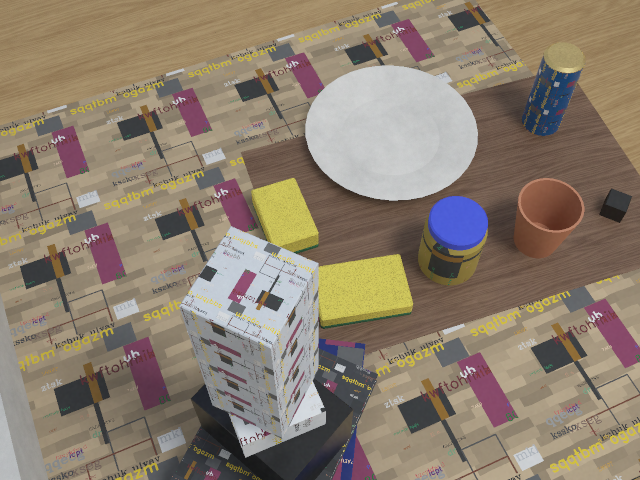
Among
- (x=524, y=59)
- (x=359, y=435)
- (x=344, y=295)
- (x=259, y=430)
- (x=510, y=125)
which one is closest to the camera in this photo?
(x=259, y=430)

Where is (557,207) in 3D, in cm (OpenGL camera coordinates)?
(29.8, 4.1, -98.4)

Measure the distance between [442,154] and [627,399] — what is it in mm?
393

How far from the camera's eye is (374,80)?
3.719 ft

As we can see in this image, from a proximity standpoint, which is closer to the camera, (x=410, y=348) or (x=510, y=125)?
(x=410, y=348)

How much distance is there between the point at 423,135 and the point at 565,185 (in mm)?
222

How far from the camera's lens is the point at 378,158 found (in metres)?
1.071

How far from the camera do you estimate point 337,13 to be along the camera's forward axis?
96.88 inches

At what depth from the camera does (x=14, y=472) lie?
742 millimetres

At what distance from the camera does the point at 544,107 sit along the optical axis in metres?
1.045

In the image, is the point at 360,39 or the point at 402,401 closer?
the point at 402,401

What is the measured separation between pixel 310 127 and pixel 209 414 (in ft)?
1.561

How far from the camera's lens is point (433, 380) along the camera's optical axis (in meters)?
0.910

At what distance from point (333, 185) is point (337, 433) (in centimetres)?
39.6

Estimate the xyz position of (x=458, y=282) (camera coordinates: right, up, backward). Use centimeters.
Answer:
(17.0, -5.2, -96.4)

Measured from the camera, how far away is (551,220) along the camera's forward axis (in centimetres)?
100.3

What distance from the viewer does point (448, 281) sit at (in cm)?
95.9
